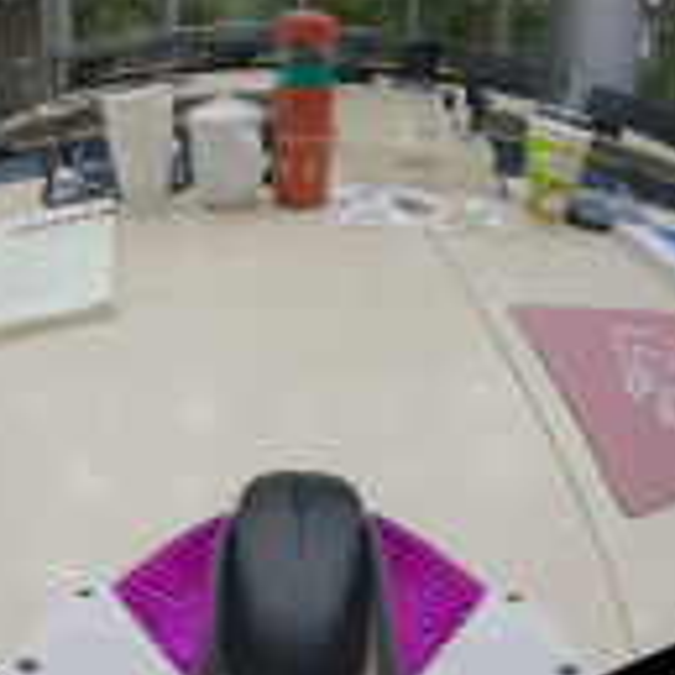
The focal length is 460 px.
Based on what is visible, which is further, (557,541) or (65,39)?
(65,39)

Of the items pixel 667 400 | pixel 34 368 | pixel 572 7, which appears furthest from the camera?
pixel 572 7

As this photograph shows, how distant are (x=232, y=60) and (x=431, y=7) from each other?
346.1 cm

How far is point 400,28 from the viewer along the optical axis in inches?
174.78

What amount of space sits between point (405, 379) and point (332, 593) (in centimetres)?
17.7

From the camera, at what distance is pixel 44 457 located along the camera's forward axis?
212mm

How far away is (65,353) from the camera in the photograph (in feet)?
0.929

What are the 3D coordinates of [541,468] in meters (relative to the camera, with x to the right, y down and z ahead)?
(0.120, 0.074, 0.239)

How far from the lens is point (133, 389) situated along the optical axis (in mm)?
263

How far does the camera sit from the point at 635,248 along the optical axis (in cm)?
51.8

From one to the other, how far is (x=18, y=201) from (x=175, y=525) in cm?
59.4

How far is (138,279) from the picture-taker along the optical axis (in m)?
0.366

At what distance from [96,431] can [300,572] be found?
161mm

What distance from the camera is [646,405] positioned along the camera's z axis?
284 millimetres

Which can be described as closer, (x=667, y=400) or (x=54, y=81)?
(x=667, y=400)

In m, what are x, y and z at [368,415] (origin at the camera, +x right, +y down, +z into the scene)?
(0.019, 0.045, 0.264)

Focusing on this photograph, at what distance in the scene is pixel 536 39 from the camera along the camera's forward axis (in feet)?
15.095

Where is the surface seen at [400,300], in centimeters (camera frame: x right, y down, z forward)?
(5.1, -3.0, 36.7)

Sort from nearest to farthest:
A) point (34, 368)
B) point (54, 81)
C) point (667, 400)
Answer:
point (34, 368) → point (667, 400) → point (54, 81)

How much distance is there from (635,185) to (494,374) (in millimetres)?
3766

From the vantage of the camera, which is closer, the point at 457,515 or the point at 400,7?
the point at 457,515

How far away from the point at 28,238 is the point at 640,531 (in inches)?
23.31

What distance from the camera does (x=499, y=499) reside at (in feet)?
0.726
